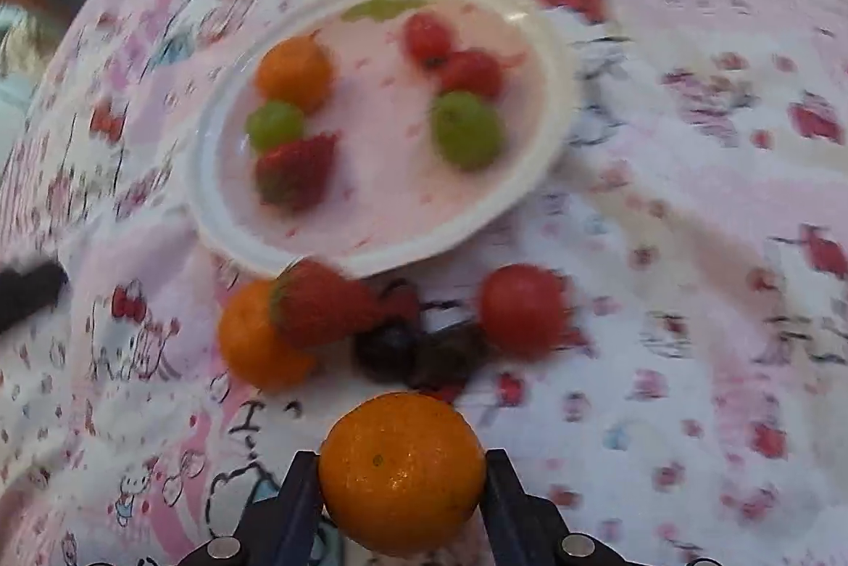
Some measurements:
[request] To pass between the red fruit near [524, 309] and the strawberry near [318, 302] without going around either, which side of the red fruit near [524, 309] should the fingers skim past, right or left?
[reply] left
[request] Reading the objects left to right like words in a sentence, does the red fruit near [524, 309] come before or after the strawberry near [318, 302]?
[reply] after
